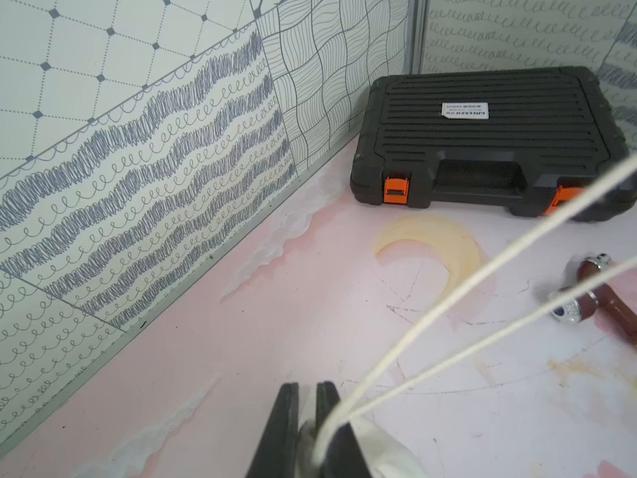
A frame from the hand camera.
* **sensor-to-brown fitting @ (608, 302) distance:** 14 in
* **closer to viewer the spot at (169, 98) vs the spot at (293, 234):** the spot at (169, 98)
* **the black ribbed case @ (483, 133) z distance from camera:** 18 in
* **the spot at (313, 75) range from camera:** 20 in
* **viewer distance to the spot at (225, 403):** 15 in
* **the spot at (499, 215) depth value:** 18 in
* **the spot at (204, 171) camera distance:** 17 in
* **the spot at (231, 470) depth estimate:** 13 in
